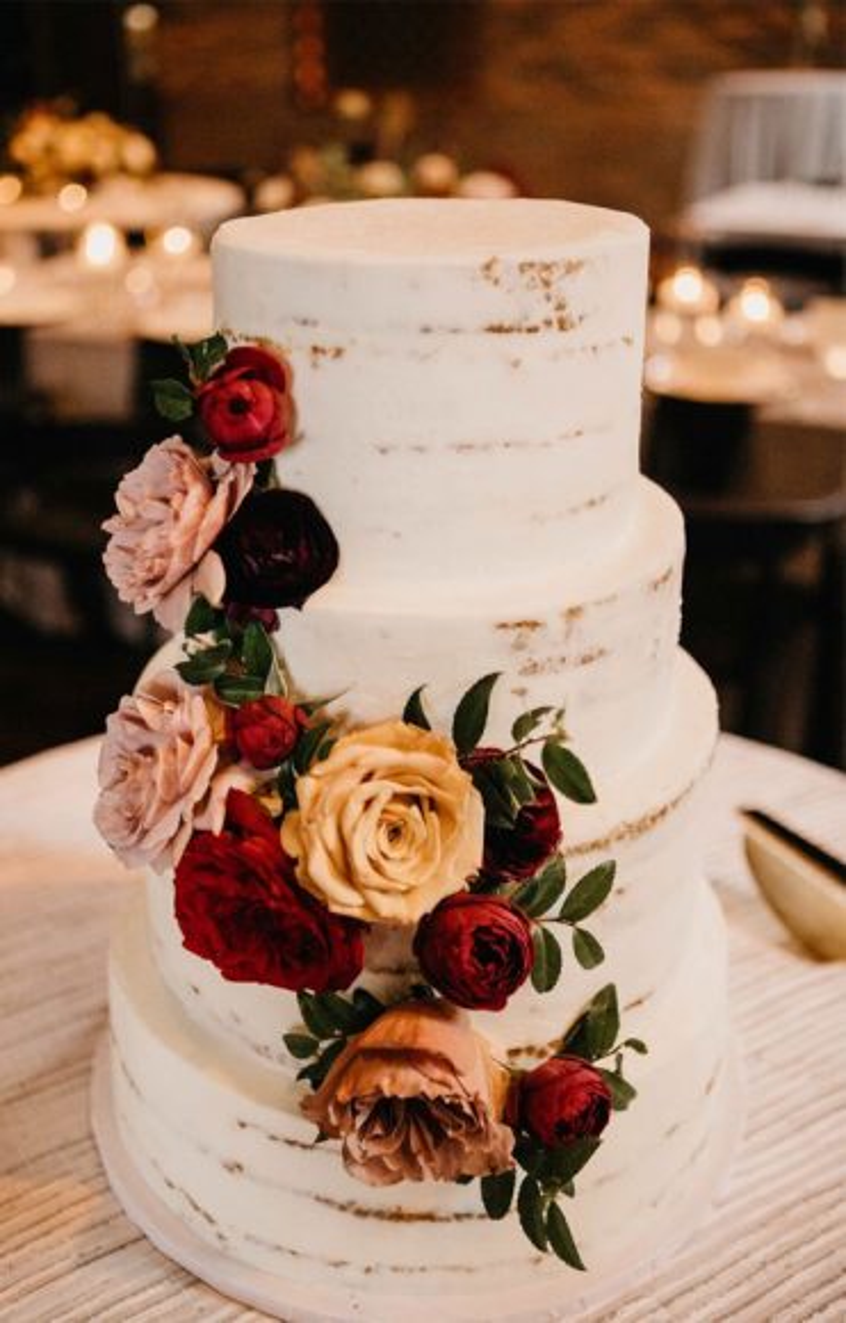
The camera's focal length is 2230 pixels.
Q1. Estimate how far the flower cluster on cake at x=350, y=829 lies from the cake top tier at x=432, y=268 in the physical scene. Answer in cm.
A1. 21 cm or so.

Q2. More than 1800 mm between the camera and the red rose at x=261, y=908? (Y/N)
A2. N.

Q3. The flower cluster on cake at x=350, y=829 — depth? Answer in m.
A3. The depth is 0.81 m.

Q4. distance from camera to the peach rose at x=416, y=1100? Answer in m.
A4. Roughly 0.85 m from the viewpoint.

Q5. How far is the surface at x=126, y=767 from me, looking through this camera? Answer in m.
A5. That's 0.87 m.

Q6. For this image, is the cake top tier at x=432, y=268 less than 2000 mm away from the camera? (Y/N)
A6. Y.

